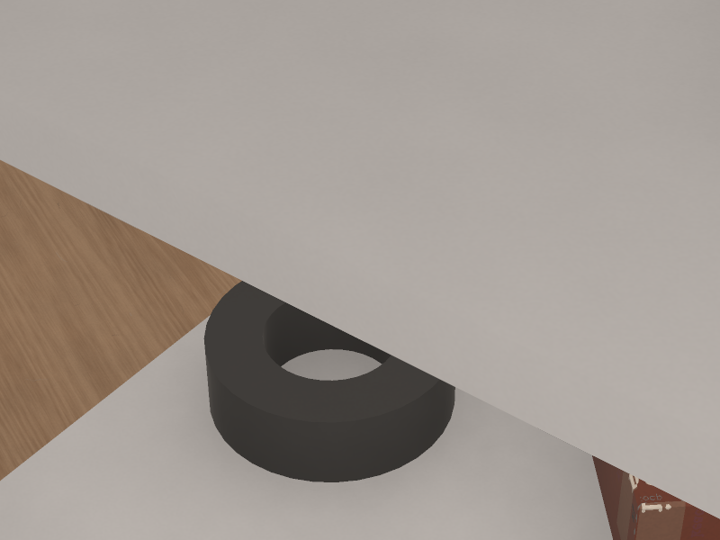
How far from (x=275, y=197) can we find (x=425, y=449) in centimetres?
16.6

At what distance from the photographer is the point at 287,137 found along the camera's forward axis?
25.7 cm

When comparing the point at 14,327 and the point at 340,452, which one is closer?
the point at 340,452

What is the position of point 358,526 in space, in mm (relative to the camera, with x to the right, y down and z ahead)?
(0, 57, 382)

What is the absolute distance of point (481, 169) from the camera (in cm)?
25.0

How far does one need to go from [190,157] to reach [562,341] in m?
0.065

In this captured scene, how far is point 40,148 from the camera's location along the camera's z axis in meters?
0.266

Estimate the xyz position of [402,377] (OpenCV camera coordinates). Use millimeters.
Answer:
(10, 24, 392)

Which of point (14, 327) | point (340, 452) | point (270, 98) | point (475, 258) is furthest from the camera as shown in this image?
point (14, 327)

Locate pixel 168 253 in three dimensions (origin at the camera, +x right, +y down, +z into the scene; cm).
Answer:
(-7.8, -0.7, 70.2)

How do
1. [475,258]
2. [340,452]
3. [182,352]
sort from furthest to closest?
[182,352] > [340,452] > [475,258]

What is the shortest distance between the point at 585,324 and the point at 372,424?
0.165 m

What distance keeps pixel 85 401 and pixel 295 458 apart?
0.260m

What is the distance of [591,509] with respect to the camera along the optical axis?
0.386m

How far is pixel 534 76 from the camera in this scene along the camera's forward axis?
269 millimetres

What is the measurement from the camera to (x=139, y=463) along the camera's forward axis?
0.398 metres

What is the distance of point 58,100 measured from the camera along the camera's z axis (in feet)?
0.868

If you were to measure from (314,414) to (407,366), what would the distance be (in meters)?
0.026

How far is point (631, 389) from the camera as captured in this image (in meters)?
0.213

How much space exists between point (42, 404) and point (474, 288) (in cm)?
42.8

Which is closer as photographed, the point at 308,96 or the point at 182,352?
the point at 308,96

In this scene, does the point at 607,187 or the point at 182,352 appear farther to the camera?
the point at 182,352

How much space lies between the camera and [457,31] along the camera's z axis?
280 millimetres
